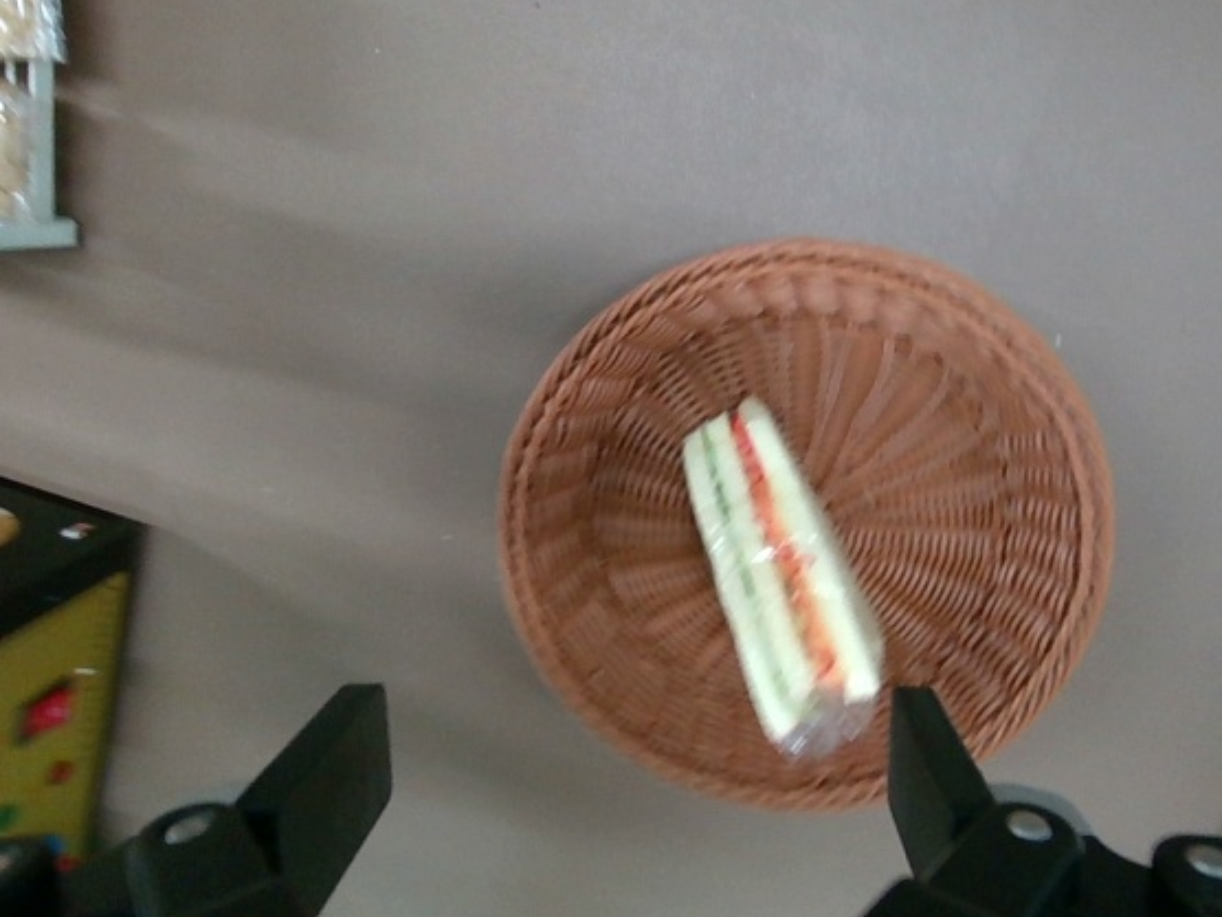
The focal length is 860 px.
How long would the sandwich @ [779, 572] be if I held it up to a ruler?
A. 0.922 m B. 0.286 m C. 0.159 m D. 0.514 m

C.

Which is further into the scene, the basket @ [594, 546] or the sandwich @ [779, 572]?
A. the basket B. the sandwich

A.

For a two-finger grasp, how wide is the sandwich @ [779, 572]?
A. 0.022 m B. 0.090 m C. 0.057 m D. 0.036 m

C.

